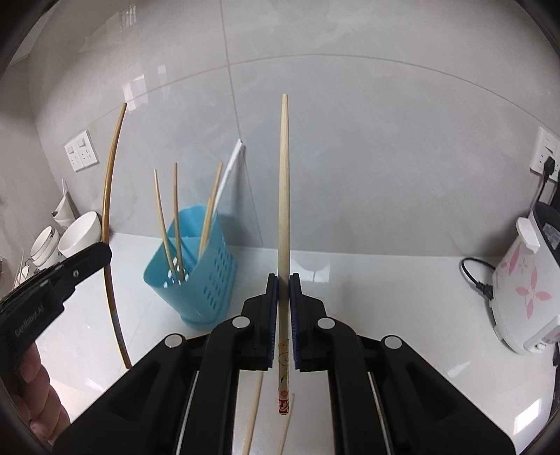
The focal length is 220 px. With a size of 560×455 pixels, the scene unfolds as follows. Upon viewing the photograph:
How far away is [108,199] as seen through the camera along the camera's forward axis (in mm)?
132

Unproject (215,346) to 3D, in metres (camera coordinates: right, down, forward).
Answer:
(-0.024, 0.041, 0.064)

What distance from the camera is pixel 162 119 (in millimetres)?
277

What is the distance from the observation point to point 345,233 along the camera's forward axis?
37.2 centimetres

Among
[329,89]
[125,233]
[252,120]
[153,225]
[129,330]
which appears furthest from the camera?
[125,233]

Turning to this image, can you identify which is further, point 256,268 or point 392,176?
point 256,268

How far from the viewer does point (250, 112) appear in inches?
10.22

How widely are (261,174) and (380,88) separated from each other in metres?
0.213

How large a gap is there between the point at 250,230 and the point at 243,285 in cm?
10.5

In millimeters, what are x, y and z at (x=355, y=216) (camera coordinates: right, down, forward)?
(117, -19, 342)

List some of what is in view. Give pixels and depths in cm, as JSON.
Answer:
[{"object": "blue perforated utensil holder", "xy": [207, 273], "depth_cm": 27.7}, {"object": "pale wooden chopstick", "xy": [284, 175], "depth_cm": 13.9}]

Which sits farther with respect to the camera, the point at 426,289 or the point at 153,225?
the point at 153,225

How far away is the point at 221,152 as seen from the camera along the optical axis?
0.307 metres

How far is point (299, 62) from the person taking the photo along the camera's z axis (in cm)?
20.4

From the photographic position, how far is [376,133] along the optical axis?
247 millimetres

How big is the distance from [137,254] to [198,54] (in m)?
0.471

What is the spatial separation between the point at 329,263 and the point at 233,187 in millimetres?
220

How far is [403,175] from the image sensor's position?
0.277m
